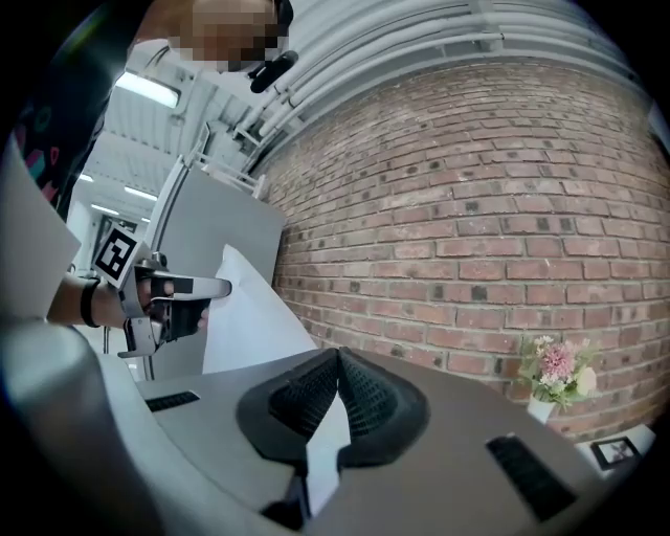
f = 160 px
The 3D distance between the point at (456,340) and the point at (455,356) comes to 1.6 inches.
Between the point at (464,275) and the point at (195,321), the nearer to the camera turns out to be the point at (195,321).
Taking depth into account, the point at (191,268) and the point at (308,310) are 19.6 inches apart.
